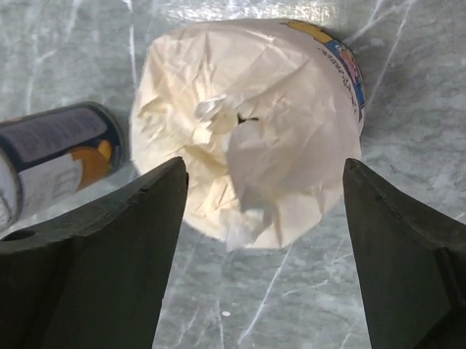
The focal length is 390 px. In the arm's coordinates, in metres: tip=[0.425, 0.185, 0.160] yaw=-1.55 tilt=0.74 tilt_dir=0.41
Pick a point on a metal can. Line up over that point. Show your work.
Metal can: at (20, 164)
Going straight down, the gripper lands at: (273, 159)
Error right in the picture: about -0.189 m
Error up in the picture: about -0.031 m
Picture right, in the arm's axes = (cos(yaw), sin(yaw)) = (cos(-1.55), sin(-1.55)) = (0.021, -1.000)
Picture up, in the arm's axes = (-sin(yaw), cos(yaw)) = (1.000, 0.021)
Move = error right * picture right + error up * picture up = -0.189 * (0.021, -1.000) + (-0.031) * (1.000, 0.021) = (-0.035, 0.188) m
New position = tip + move = (0.425, 0.185) + (-0.035, 0.188) = (0.390, 0.373) m
Length of the move = sqrt((-0.035)^2 + 0.188^2) = 0.191 m
Lined up before the move (within 0.02 m)? 0.191 >= 0.02, so no
